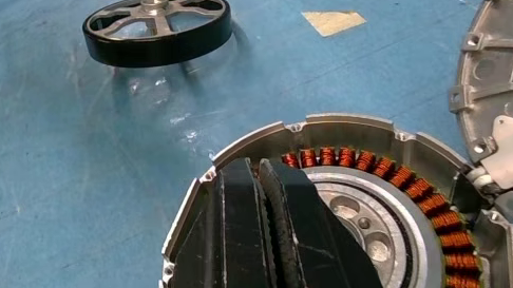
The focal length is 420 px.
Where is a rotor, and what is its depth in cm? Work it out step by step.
Pixel: (155, 29)
Edges: (86, 40), (230, 19)
Apparent span = sqrt((230 - 86)^2 + (40 - 19)^2) = 146 px
True span ≈ 7.7 cm
Distance = focal length * true span / apparent span = 420 * 7.7 / 146 = 22.2 cm
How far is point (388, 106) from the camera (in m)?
0.18
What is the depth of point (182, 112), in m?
0.21
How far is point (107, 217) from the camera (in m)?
0.18
